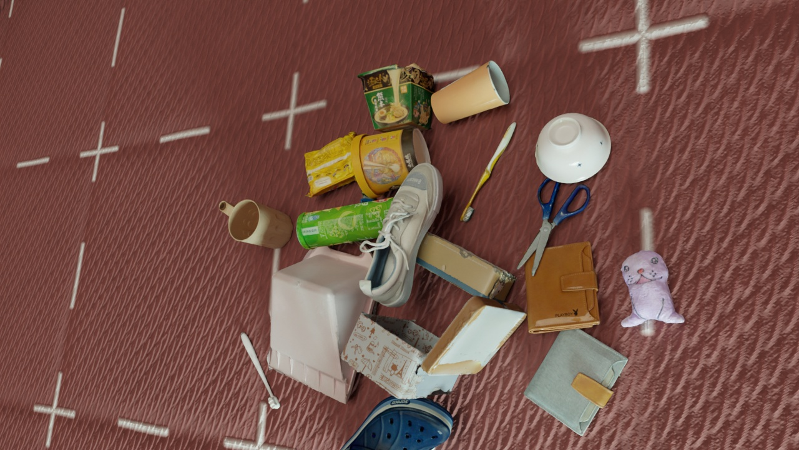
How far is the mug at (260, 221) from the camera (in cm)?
117.5
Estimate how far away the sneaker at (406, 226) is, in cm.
91.1
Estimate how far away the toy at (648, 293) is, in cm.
80.9
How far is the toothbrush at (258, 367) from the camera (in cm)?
114.6
